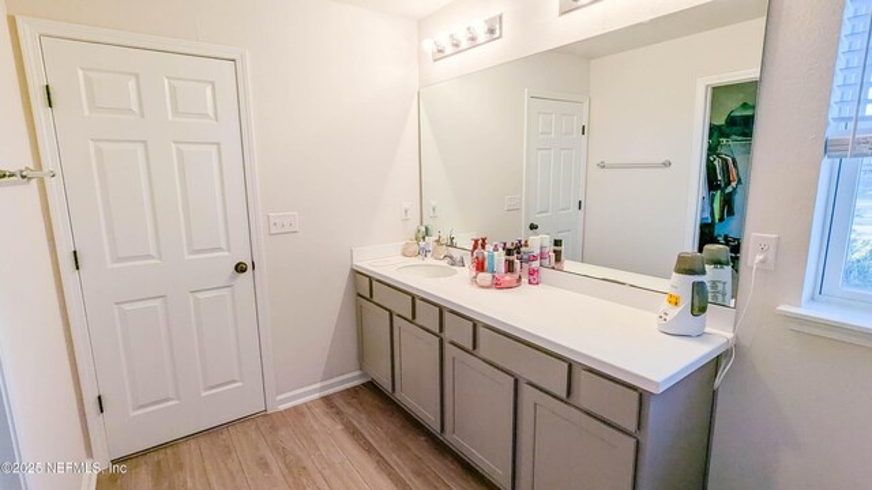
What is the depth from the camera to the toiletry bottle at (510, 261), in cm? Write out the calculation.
Opposite edges: (510, 245), (510, 273)
True size across the view ≈ 13.8 cm
Apparent size = 273 - 245 = 28 px
Focal length ≈ 410 px
Distance = focal length · true size / apparent size = 410 · 13.8 / 28 = 202.1 cm
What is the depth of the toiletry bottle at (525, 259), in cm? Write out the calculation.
Opposite edges: (526, 239), (523, 279)
True size across the view ≈ 20.4 cm
Apparent size = √((526 - 523)² + (279 - 239)²) = 40 px
Distance = focal length · true size / apparent size = 410 · 20.4 / 40 = 209.1 cm
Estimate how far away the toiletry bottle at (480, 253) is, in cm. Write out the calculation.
Opposite edges: (480, 238), (479, 273)
True size across the view ≈ 18.3 cm
Apparent size = √((480 - 479)² + (273 - 238)²) = 35 px
Distance = focal length · true size / apparent size = 410 · 18.3 / 35 = 214.4 cm
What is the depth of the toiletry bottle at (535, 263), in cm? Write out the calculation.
Opposite edges: (535, 236), (533, 285)
True size across the view ≈ 24.7 cm
Apparent size = √((535 - 533)² + (285 - 236)²) = 49 px
Distance = focal length · true size / apparent size = 410 · 24.7 / 49 = 206.7 cm
